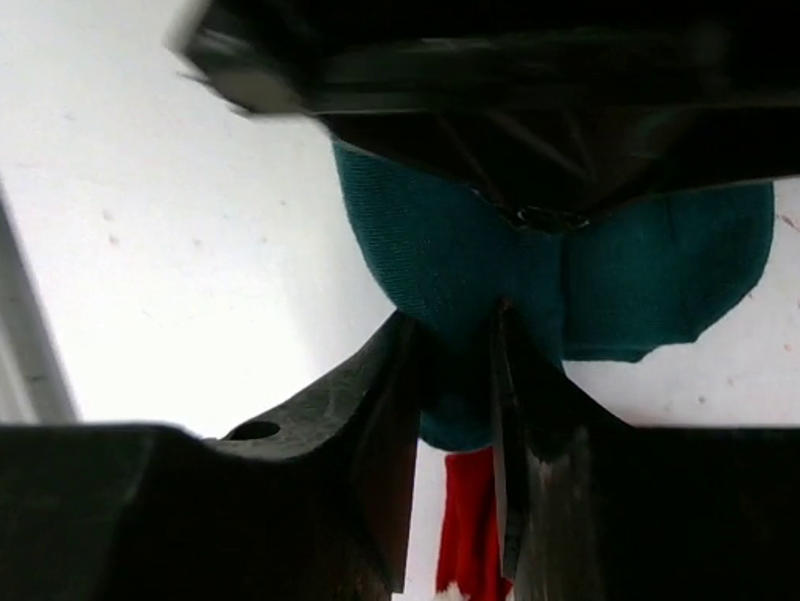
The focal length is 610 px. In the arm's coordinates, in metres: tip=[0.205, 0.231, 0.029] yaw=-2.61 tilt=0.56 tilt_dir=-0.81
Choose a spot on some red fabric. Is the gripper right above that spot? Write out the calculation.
Red fabric: at (470, 539)
Spot straight below the gripper: (456, 315)
Offset right in the picture ≈ 0.003 m
Offset up in the picture ≈ -0.075 m
Picture right, in the arm's axes = (cos(yaw), sin(yaw)) = (cos(-2.61), sin(-2.61)) = (-0.862, -0.507)
Picture up, in the arm's axes = (-sin(yaw), cos(yaw)) = (0.507, -0.862)
Move = offset right * picture right + offset up * picture up = 0.003 * (-0.862, -0.507) + (-0.075) * (0.507, -0.862) = (-0.041, 0.063) m
Target = tip + move = (0.205, 0.231) + (-0.041, 0.063) = (0.164, 0.294) m
Distance to move = sqrt((-0.041)^2 + 0.063^2) = 0.075 m
Lined up (within 0.02 m)? 0.075 >= 0.02, so no
